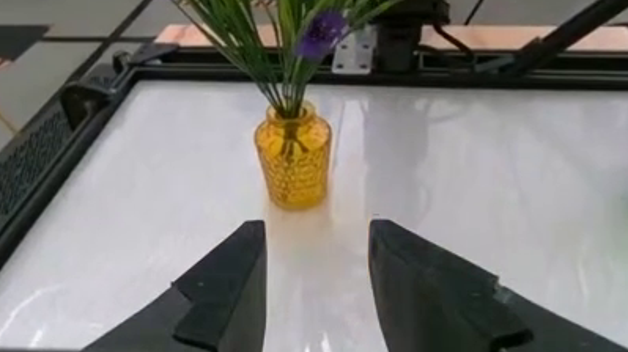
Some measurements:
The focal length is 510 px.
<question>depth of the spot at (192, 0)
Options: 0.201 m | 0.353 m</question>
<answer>0.353 m</answer>
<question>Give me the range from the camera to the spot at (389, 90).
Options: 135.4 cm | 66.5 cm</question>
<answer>66.5 cm</answer>
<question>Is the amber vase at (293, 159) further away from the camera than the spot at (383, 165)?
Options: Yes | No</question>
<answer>No</answer>
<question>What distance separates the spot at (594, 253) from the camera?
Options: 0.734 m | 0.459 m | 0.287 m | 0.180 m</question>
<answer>0.459 m</answer>
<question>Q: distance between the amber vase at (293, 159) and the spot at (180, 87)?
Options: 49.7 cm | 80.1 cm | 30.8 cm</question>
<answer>30.8 cm</answer>
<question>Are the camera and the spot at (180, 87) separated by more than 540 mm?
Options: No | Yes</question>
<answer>Yes</answer>
